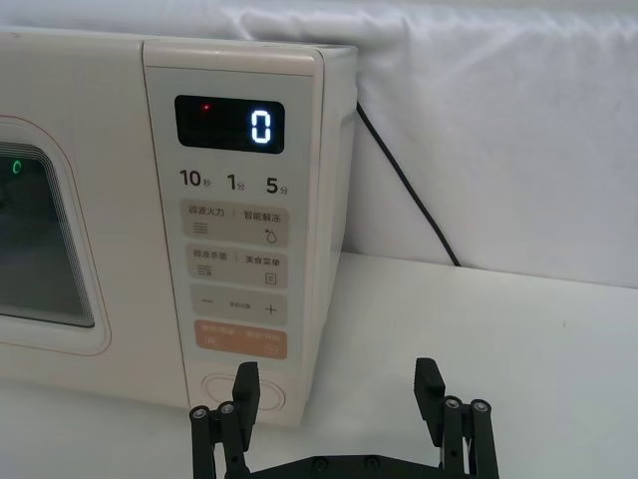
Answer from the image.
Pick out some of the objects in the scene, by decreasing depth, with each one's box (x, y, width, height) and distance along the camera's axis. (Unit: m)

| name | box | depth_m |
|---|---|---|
| white satin curtain | [0, 0, 638, 286] | 0.424 |
| white microwave oven | [0, 29, 356, 396] | 0.209 |

